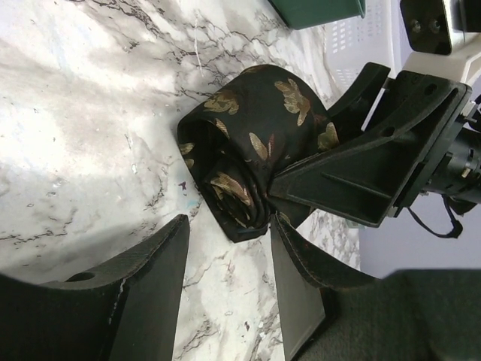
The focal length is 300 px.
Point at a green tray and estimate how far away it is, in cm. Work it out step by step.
Pixel: (301, 14)
Opposite edges: (279, 14), (364, 14)
Apparent span = 364 − 279 = 85 px
Physical span ≈ 9.2 cm
Distance from the camera = focal length × physical span / apparent span = 300 × 9.2 / 85 = 32.5 cm
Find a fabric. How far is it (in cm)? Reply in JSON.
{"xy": [264, 122], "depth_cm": 16.9}
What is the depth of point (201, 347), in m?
0.20
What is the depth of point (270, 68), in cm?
19.1
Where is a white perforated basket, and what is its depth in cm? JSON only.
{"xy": [358, 40], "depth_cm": 44.9}
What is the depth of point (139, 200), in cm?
15.8
